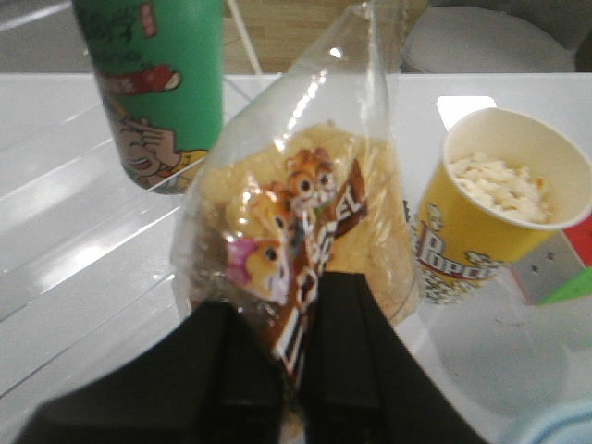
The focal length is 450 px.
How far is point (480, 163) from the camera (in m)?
0.371
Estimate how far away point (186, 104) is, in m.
0.226
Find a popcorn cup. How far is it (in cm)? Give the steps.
Position in the image: (467, 240)
Endpoints: (446, 137), (524, 255)
Span in pixels = sqrt((524 - 446)^2 + (255 - 137)^2) = 141 px
Physical span ≈ 10.7 cm
Distance from the camera = focal length * physical span / span in pixels = 450 * 10.7 / 141 = 34.1 cm
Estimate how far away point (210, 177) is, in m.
0.110
